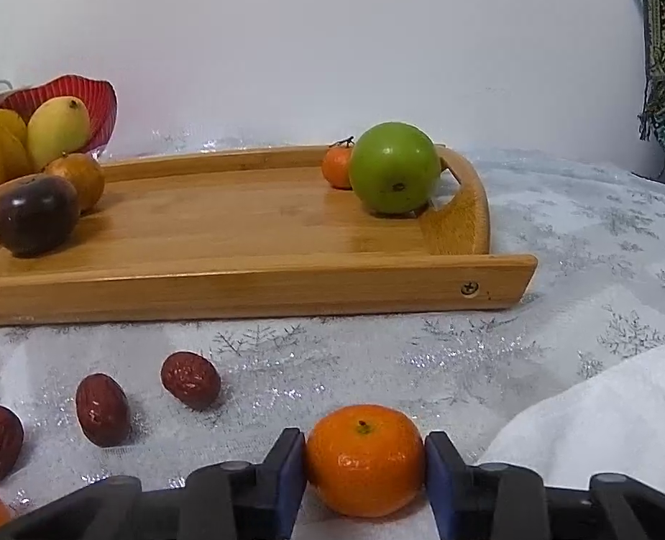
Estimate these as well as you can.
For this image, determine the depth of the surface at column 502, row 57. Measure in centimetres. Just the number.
65.7
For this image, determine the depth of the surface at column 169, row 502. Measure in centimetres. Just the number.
8.8
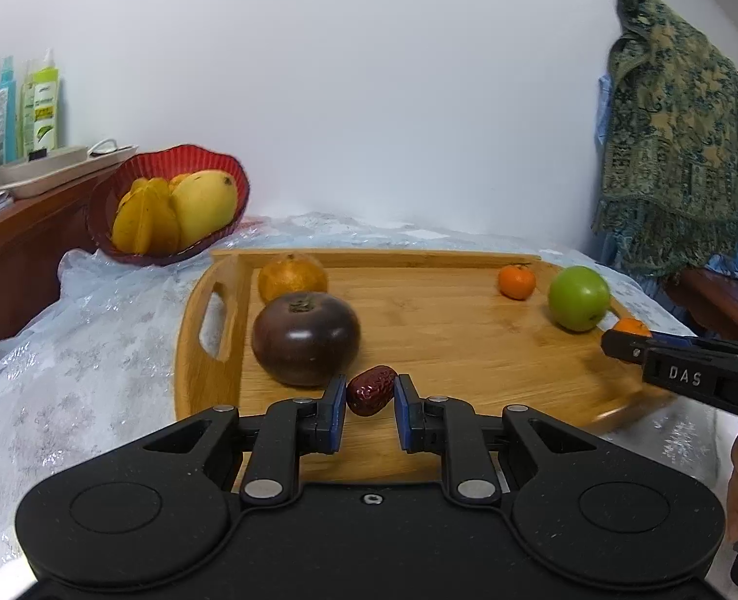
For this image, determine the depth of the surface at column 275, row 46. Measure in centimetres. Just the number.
48.3
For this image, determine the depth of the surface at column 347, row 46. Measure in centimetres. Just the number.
49.8
